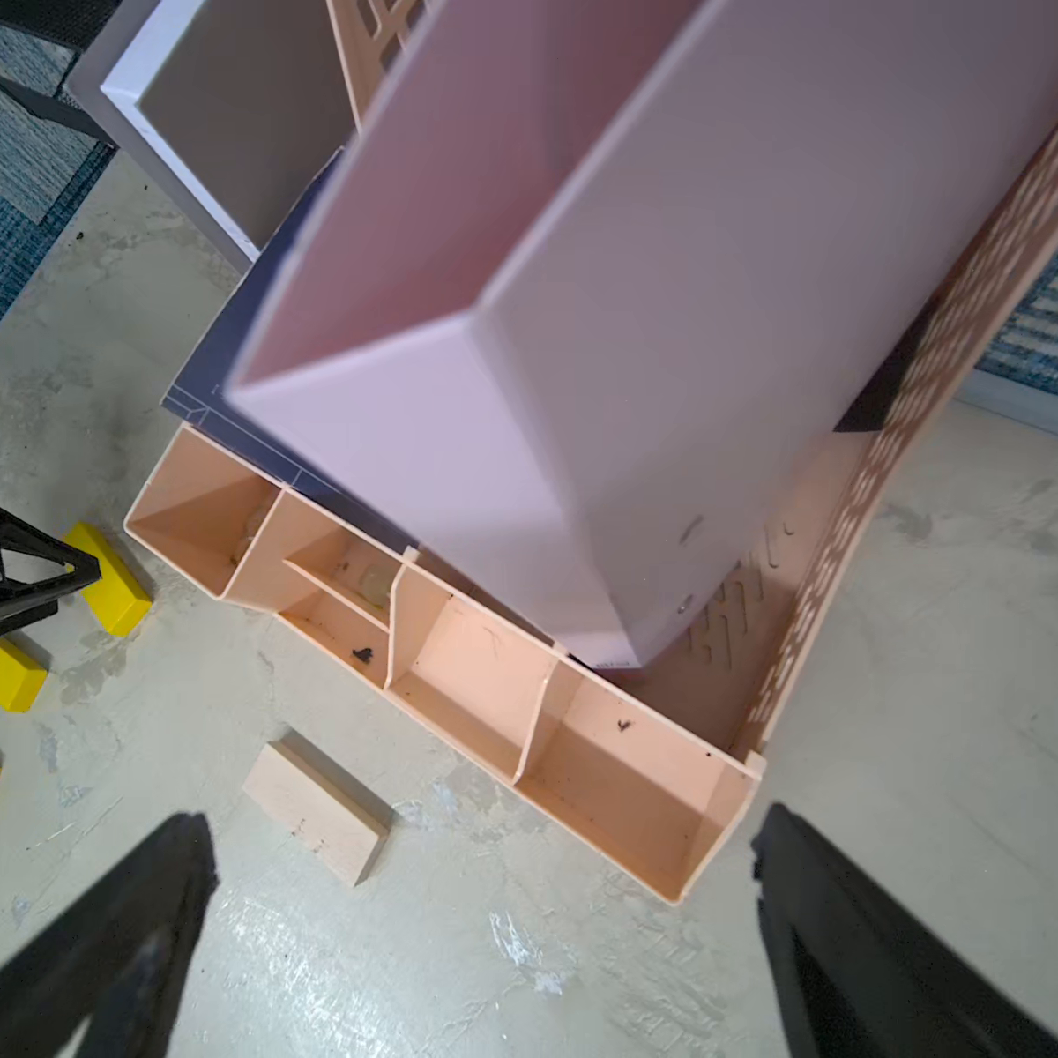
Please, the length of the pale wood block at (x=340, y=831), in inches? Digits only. 3.5
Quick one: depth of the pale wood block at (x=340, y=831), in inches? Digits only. 13.0
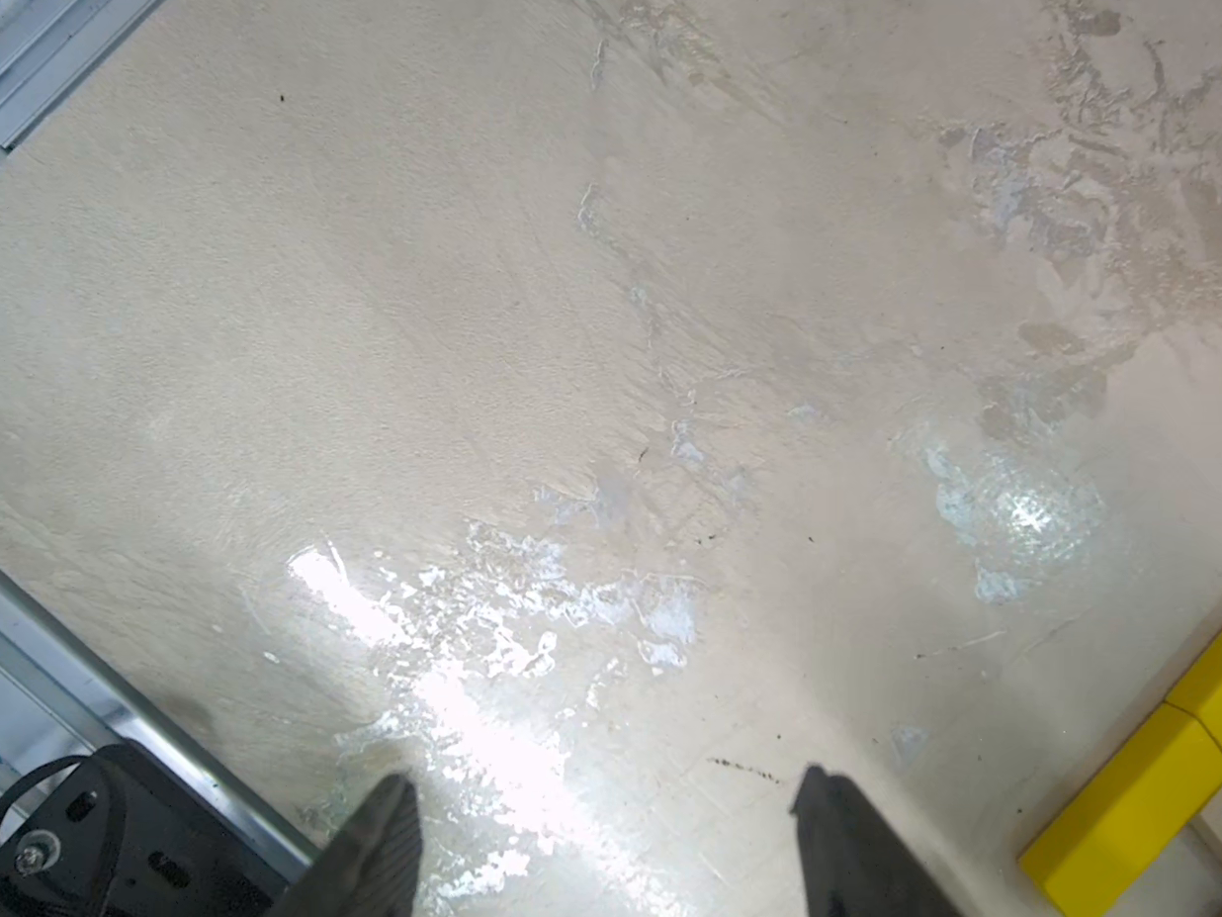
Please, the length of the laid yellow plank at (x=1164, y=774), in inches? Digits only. 3.5
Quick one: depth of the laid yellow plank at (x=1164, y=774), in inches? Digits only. 10.6
